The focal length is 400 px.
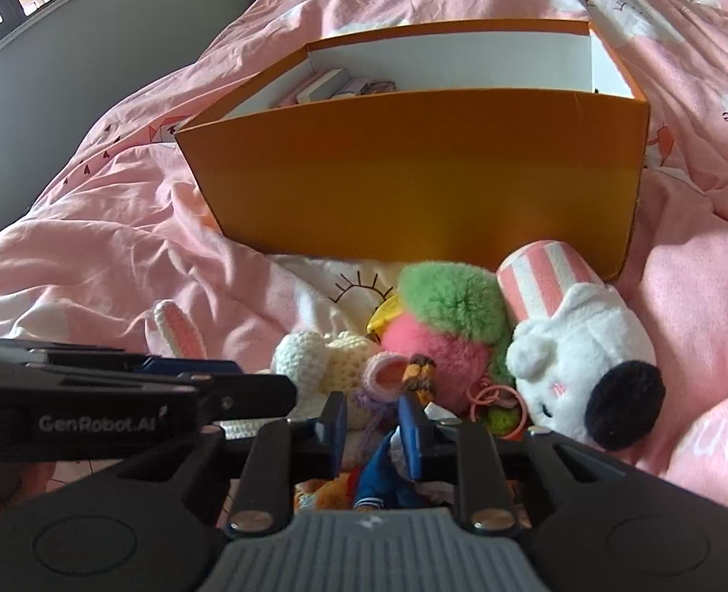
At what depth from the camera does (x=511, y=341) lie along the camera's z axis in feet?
0.66

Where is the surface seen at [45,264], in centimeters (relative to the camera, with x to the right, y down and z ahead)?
(-31.3, -3.3, 31.3)

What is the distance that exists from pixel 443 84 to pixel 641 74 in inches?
9.43

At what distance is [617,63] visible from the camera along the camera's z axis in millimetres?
194

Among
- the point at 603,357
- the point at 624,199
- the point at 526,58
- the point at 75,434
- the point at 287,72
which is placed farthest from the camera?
the point at 287,72

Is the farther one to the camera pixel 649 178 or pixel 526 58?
pixel 526 58

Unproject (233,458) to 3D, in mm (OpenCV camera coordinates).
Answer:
(-30, 37, 85)

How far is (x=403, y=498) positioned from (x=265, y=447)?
97mm

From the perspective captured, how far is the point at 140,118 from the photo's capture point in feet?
1.71

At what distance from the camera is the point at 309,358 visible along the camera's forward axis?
0.654 feet

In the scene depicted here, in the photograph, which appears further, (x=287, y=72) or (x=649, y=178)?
(x=287, y=72)

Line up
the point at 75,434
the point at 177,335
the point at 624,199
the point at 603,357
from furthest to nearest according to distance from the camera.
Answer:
the point at 177,335
the point at 624,199
the point at 603,357
the point at 75,434

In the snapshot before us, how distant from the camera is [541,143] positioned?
18.0cm

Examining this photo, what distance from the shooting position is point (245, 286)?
29.8cm

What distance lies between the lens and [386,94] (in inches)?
7.52

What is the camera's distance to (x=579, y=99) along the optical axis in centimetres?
15.4

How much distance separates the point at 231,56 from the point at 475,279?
0.55 metres

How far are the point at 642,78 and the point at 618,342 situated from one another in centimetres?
38.0

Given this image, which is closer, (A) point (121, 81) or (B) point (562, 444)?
(B) point (562, 444)

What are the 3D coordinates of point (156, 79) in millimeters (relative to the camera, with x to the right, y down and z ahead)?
(-831, -869, 1327)

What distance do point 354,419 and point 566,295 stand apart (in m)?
0.12

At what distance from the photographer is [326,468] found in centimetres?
9.4

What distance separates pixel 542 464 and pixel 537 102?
0.16 meters
